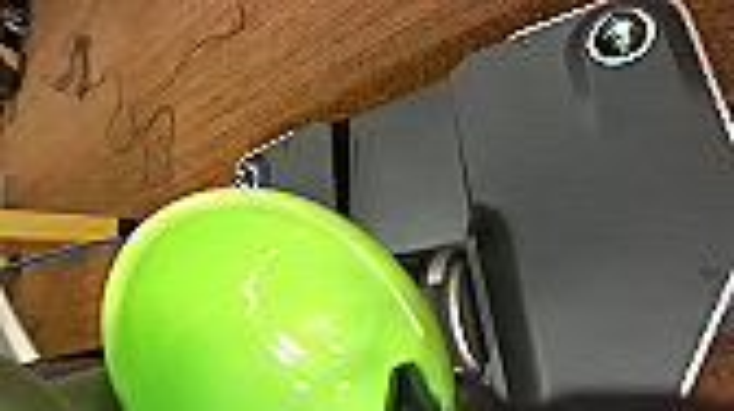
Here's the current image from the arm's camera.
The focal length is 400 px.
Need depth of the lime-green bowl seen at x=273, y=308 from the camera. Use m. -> About 0.156 m.
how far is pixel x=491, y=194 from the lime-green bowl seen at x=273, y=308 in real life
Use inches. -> About 13.0 in.
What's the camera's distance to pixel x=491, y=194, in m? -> About 0.431 m.
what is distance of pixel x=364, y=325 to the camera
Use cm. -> About 14.7 cm.
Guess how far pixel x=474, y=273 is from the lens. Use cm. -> About 38.1 cm.
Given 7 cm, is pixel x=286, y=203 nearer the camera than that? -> No.
